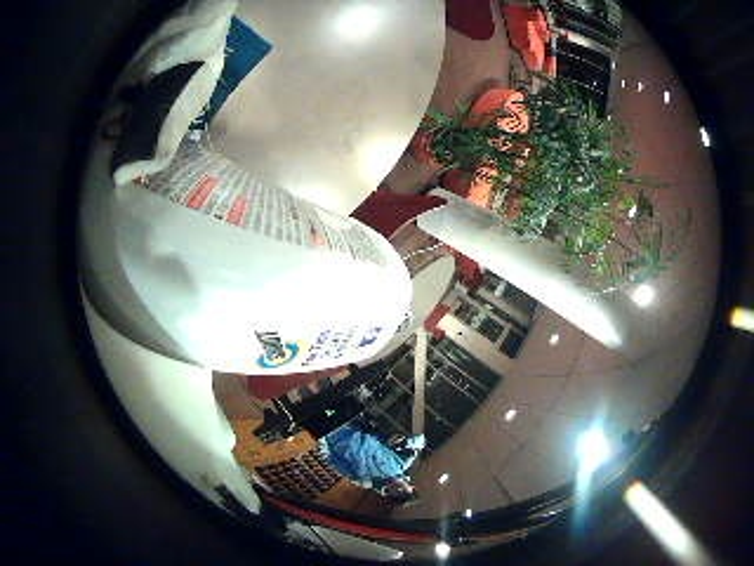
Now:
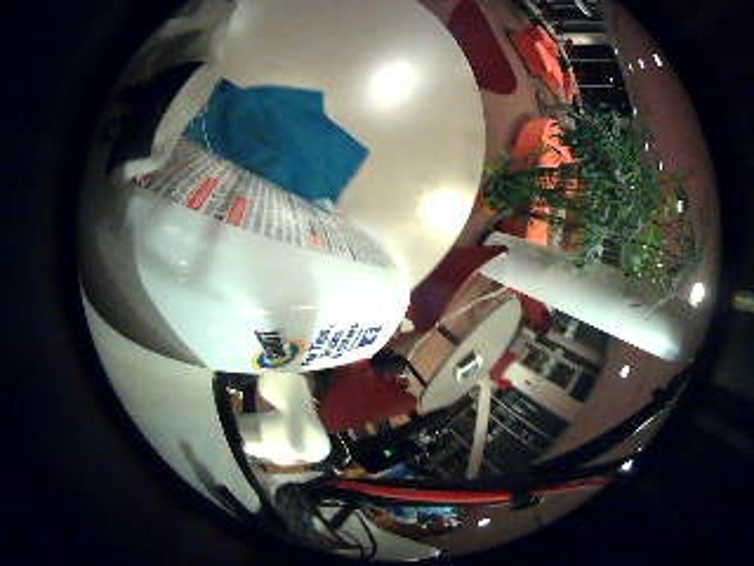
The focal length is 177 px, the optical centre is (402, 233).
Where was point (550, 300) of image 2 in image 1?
[483, 260]
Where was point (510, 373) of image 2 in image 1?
[442, 323]
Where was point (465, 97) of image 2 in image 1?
[425, 20]
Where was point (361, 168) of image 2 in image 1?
[261, 69]
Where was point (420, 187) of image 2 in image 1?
[341, 101]
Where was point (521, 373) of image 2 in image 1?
[453, 324]
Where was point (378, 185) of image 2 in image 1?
[279, 91]
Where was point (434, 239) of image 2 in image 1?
[355, 173]
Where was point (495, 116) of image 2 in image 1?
[461, 72]
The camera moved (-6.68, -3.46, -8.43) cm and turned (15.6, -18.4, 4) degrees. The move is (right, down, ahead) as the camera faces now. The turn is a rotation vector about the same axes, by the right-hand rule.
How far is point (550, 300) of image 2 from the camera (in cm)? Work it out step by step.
Match in image 1: (483, 260)
Lens distortion: too large to triangulate
Depth ≈ 111.5 cm
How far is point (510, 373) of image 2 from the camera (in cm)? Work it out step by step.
Match in image 1: (442, 323)
Lens distortion: too large to triangulate
Depth ≈ 273.2 cm
